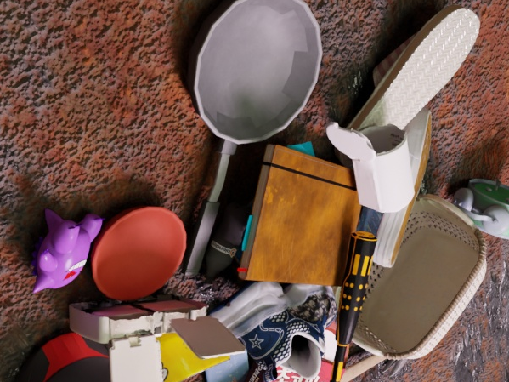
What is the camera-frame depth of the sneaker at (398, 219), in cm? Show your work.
Edges: (426, 108), (382, 266)
Real span across the line of sight ≈ 23.9 cm
Span in the image = √((426 - 382)² + (266 - 108)²) = 164 px
Focal length ≈ 780 px
Depth = focal length · real span / span in the image = 780 · 23.9 / 164 = 113.7 cm
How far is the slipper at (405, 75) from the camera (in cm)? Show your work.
Edges: (470, 9), (360, 129)
Real span across the line of sight ≈ 22.2 cm
Span in the image = √((470 - 360)² + (129 - 9)²) = 163 px
Depth = focal length · real span / span in the image = 780 · 22.2 / 163 = 106.2 cm
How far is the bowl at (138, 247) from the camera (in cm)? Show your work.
Edges: (91, 253), (184, 253)
Real span across the line of sight ≈ 10.8 cm
Span in the image = 184 - 91 = 93 px
Depth = focal length · real span / span in the image = 780 · 10.8 / 93 = 90.6 cm
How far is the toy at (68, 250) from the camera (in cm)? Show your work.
Edges: (54, 212), (34, 293)
Real span across the line of sight ≈ 8.9 cm
Span in the image = √((54 - 34)² + (293 - 212)²) = 83 px
Depth = focal length · real span / span in the image = 780 · 8.9 / 83 = 83.6 cm
